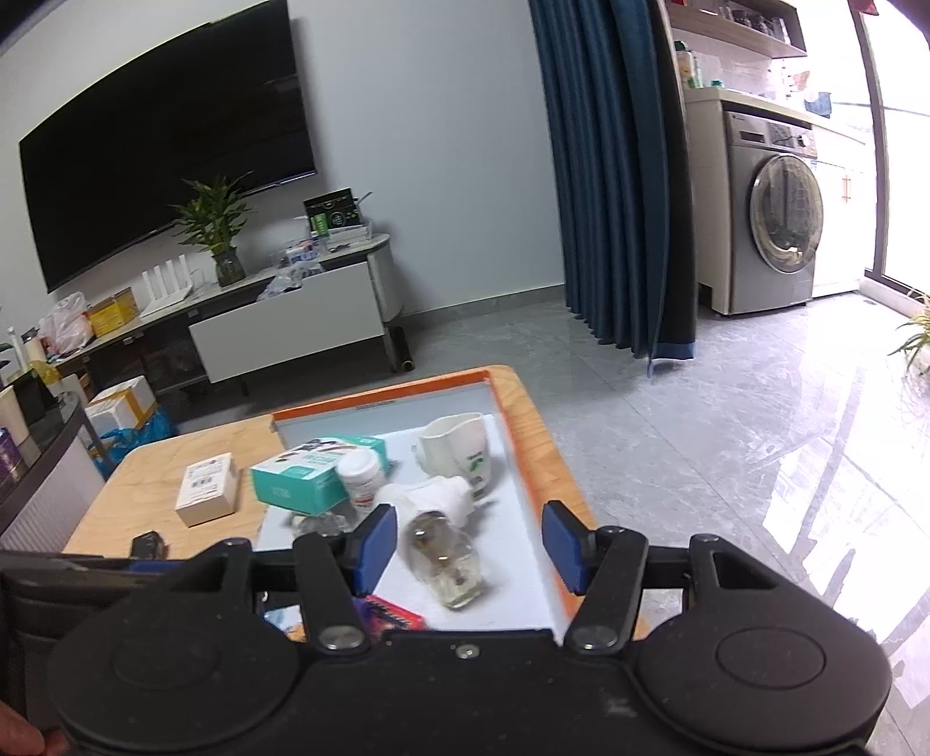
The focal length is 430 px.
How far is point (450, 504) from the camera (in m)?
0.278
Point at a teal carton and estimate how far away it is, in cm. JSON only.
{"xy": [301, 481], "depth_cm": 29.2}
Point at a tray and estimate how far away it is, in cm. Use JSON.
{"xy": [528, 594], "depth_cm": 25.3}
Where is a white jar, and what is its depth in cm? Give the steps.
Pixel: (360, 471)
Endpoints: (346, 488), (382, 470)
Size in pixels = sqrt((382 - 346)**2 + (488 - 470)**2) = 40 px
True size ~ 3.0 cm
Distance from the camera = focal length * true size / size in pixels = 430 * 3.0 / 40 = 32.2 cm
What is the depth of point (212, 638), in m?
0.050
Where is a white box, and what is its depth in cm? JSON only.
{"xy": [211, 481], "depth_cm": 37.3}
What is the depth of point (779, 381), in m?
1.065
